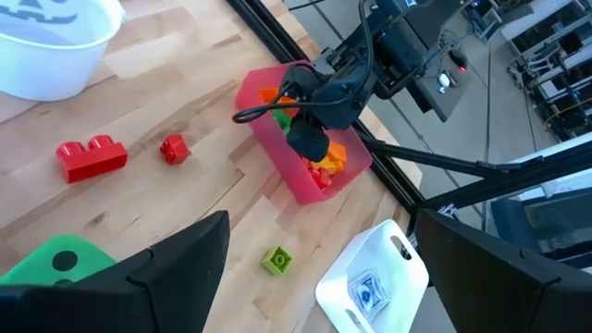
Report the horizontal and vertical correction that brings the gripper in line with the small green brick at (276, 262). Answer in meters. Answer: 0.044 m to the left, 0.221 m down
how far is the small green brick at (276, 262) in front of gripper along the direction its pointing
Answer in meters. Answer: 0.268 m
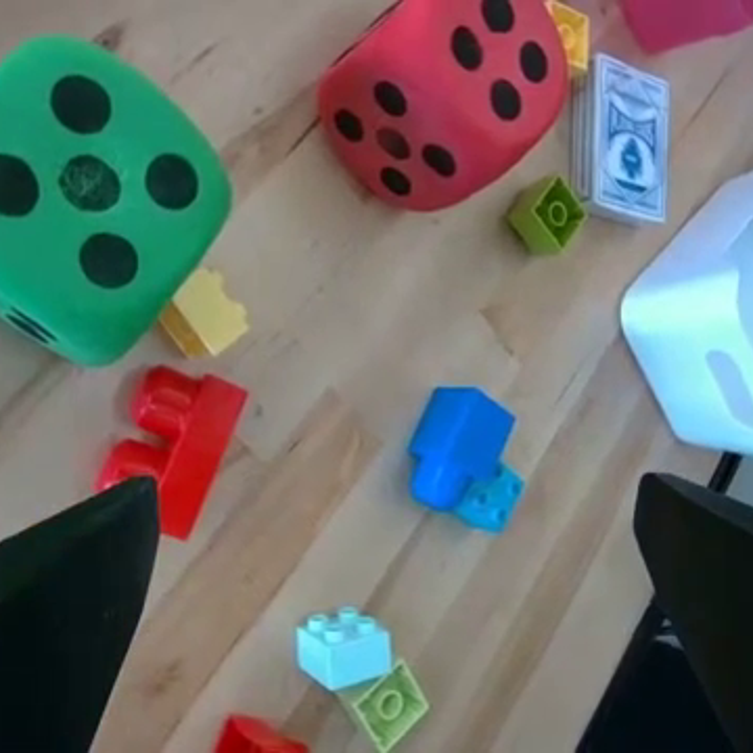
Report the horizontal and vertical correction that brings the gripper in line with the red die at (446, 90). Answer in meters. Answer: 0.030 m to the right, 0.073 m up
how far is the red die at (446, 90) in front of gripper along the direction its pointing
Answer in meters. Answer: 0.190 m
